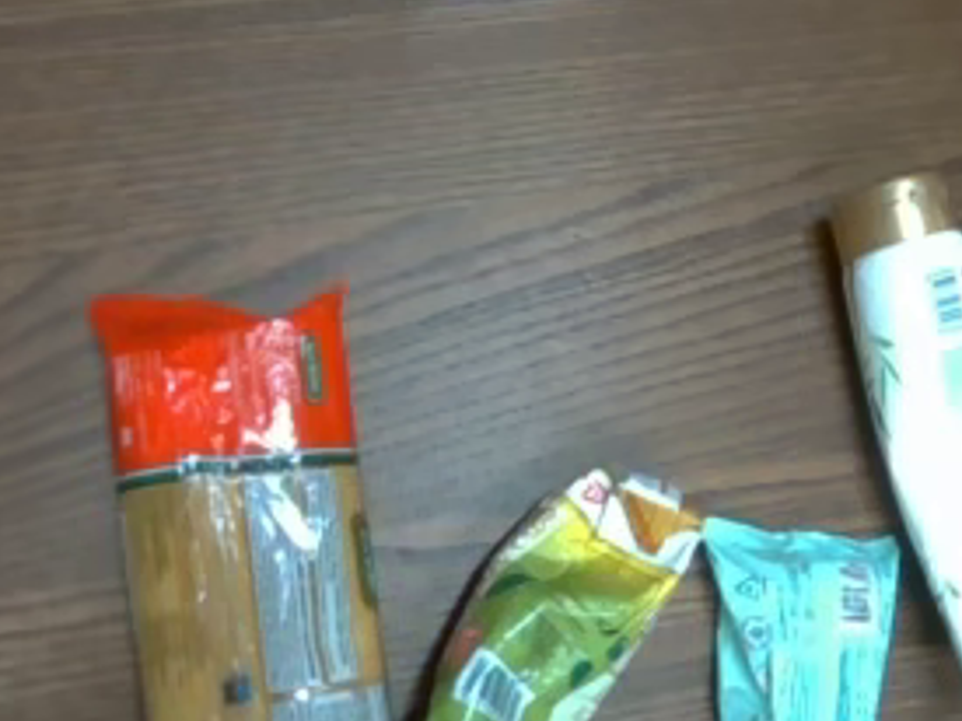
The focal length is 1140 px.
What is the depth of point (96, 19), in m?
0.431
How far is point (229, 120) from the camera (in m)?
0.437
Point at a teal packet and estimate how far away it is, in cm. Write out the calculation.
Pixel: (809, 582)
Edges: (718, 689), (879, 693)
Size in pixels = sqrt((879 - 718)^2 + (693 - 689)^2) = 161 px
Real size ≈ 6.3 cm
Distance from the camera = focal length * real size / size in pixels = 1140 * 6.3 / 161 = 44.6 cm
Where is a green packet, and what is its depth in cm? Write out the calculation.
Pixel: (585, 568)
Edges: (473, 592), (610, 682)
Size in pixels = sqrt((610 - 473)^2 + (682 - 592)^2) = 164 px
Real size ≈ 6.0 cm
Distance from the camera = focal length * real size / size in pixels = 1140 * 6.0 / 164 = 41.7 cm
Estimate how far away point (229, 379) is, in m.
0.394
